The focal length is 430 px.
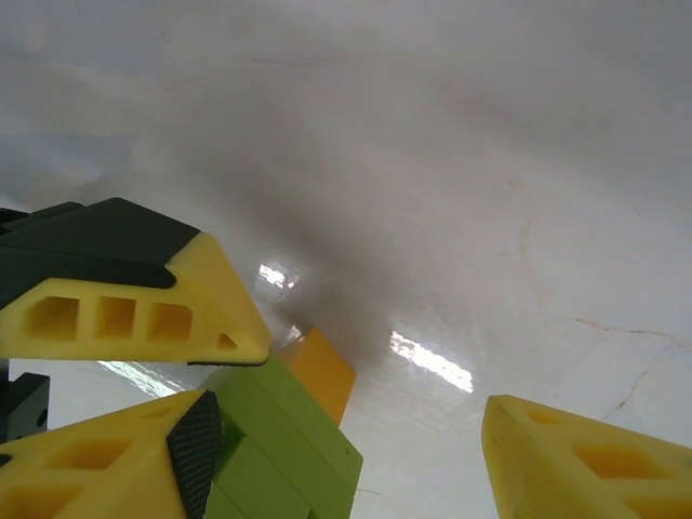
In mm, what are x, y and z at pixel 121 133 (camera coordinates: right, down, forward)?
(-101, -57, 192)

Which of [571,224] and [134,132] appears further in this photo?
[134,132]

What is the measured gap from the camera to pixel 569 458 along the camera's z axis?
6.4cm

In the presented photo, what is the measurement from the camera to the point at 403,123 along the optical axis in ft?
0.544

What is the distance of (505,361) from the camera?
0.185 meters

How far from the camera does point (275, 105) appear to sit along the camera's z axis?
0.174 m

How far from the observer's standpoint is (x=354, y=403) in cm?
20.8

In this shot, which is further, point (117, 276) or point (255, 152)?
point (255, 152)

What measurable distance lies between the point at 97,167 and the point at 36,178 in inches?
1.48

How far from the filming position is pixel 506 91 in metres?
0.155

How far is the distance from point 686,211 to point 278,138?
158 mm

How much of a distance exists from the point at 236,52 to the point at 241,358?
12.6cm

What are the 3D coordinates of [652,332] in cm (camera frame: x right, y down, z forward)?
(12.4, 2.9, 16.9)

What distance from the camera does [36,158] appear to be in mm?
206

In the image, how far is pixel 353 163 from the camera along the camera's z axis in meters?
0.174

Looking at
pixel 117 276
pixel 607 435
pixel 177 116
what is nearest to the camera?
pixel 607 435

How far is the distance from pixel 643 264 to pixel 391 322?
0.335ft

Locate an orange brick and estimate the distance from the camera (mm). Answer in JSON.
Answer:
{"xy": [320, 375], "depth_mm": 183}
